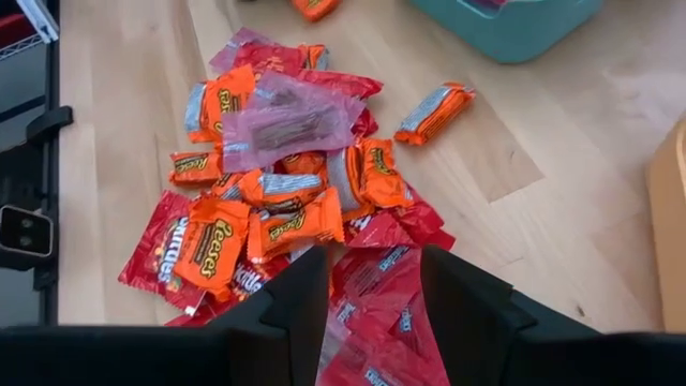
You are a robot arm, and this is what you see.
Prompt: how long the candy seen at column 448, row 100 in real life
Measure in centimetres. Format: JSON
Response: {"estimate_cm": 6.8}

